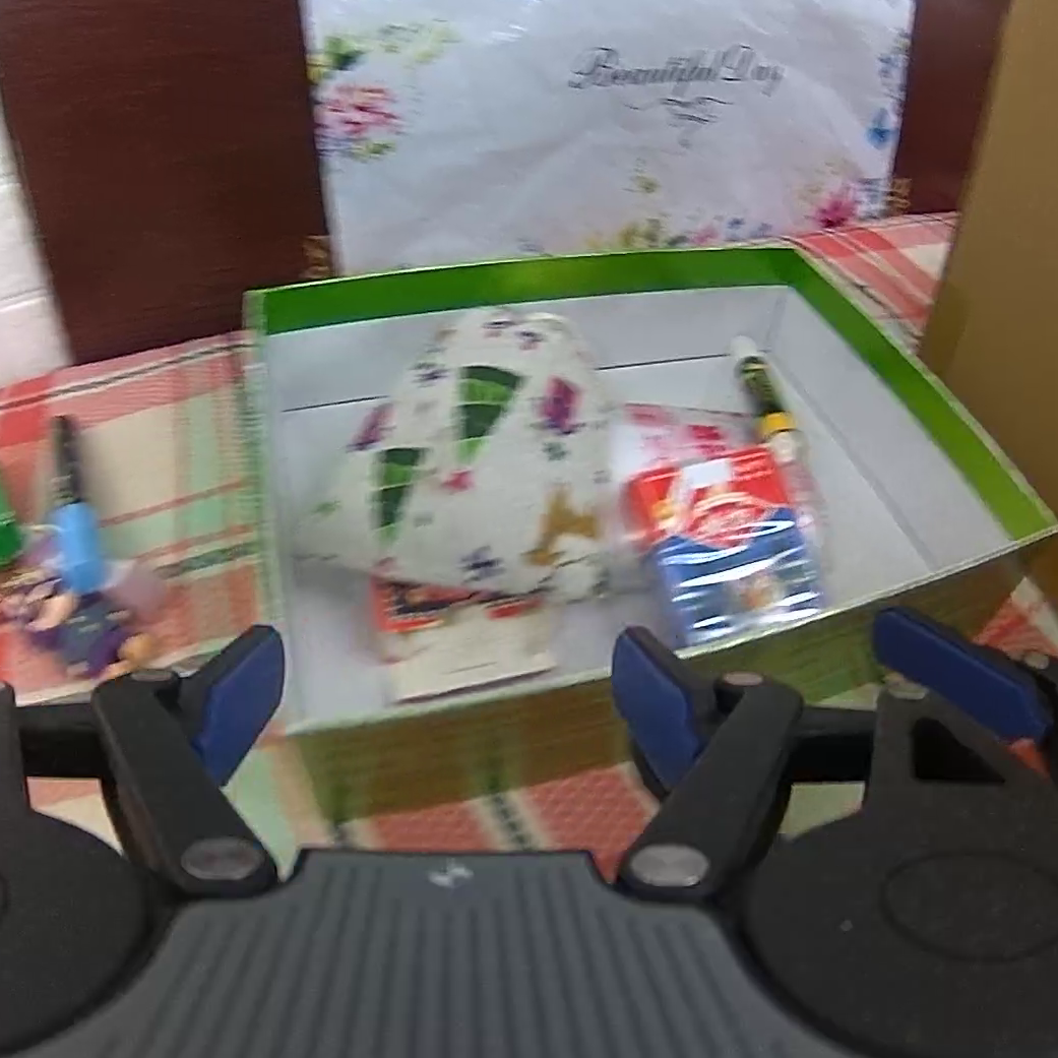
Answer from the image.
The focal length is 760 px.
- How far does the printed fabric pouch at x=473, y=481 sit from the green-rimmed box at x=930, y=512? Use millimetres.
= 208
- How wide is the printed fabric pouch, so I know how far to open the claw? Use millimetres.
= 91
- Give me the depth of the green-rimmed box. Use millimetres.
= 283
